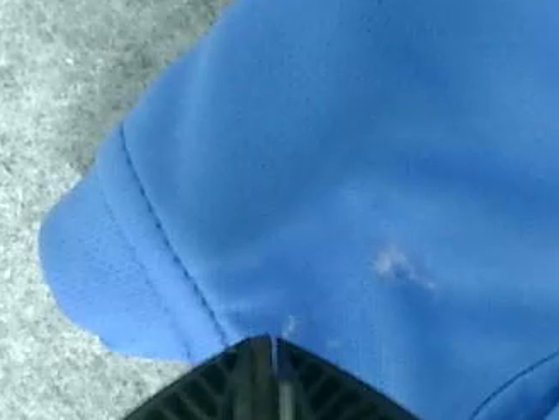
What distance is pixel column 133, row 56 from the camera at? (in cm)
15.6 centimetres
